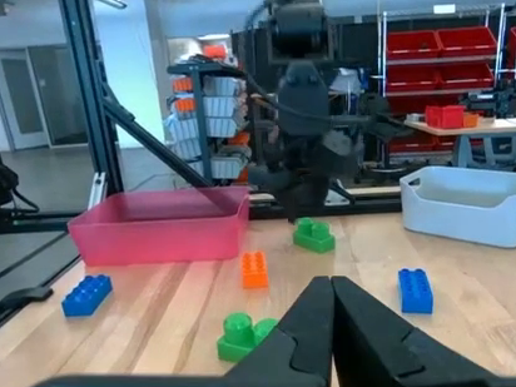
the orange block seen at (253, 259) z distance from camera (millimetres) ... 533
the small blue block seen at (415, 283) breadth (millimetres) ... 33
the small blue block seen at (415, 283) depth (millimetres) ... 451
